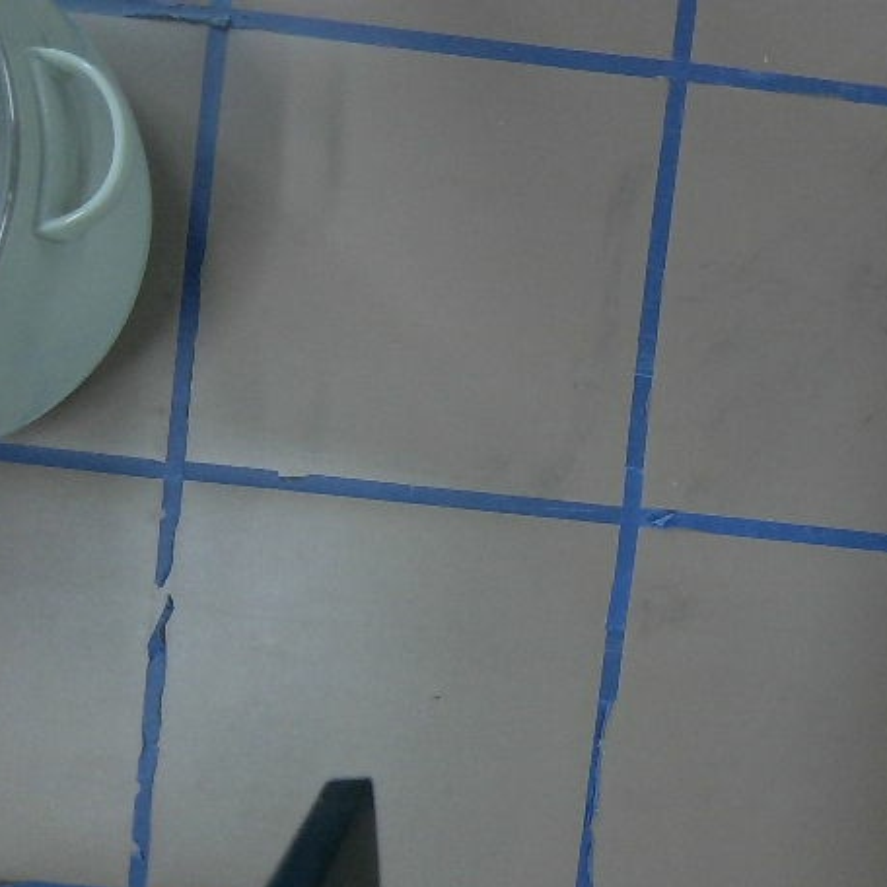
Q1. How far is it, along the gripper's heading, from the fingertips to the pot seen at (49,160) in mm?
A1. 205

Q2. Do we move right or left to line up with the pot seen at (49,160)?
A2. left

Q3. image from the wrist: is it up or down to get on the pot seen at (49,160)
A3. up

